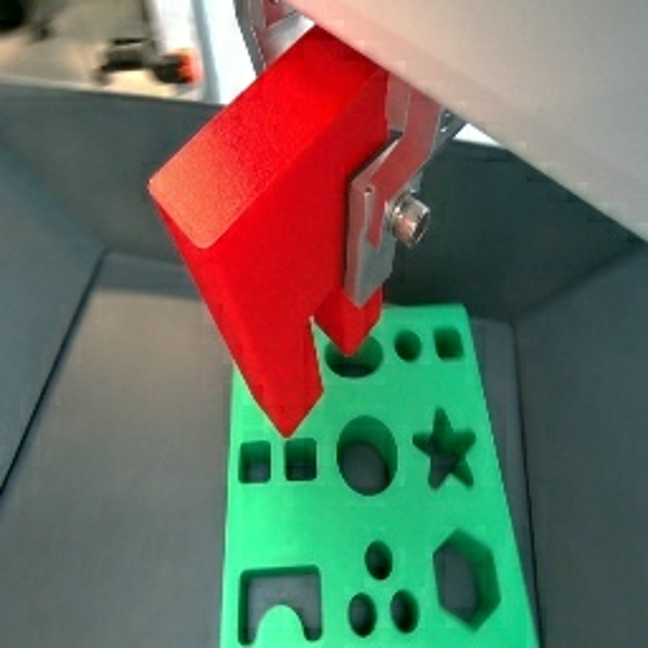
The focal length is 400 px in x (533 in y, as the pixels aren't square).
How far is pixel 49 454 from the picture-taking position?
38.6 cm

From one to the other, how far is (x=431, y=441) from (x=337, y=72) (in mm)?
330

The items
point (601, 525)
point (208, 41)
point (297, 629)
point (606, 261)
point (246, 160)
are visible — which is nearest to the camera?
point (246, 160)

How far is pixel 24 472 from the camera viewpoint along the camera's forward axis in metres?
0.379

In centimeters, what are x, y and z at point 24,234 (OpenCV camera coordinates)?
(-31.8, -7.3, 42.5)

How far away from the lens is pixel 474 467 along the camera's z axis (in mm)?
334

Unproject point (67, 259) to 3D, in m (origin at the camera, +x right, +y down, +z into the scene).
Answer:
(-0.287, -0.055, 0.450)

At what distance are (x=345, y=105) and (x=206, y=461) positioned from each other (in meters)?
0.336

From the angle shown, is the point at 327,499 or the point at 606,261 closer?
the point at 327,499

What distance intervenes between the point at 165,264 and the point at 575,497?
46.1cm

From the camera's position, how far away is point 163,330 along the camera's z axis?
1.447 feet

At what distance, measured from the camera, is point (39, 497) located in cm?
37.0

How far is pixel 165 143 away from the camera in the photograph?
1.290ft

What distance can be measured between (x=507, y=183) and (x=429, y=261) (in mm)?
97

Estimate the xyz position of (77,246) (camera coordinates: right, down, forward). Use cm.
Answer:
(-28.1, -6.8, 46.0)

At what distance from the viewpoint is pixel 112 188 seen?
1.418ft

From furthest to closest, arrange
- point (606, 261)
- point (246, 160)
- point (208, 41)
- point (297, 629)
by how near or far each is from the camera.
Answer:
point (208, 41)
point (606, 261)
point (297, 629)
point (246, 160)

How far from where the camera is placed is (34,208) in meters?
0.436

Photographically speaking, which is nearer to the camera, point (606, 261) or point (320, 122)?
point (320, 122)

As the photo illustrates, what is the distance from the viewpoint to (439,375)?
367mm

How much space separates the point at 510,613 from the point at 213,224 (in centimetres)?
31.5

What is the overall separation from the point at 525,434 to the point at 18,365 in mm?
513

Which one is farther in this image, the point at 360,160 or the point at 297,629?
the point at 297,629
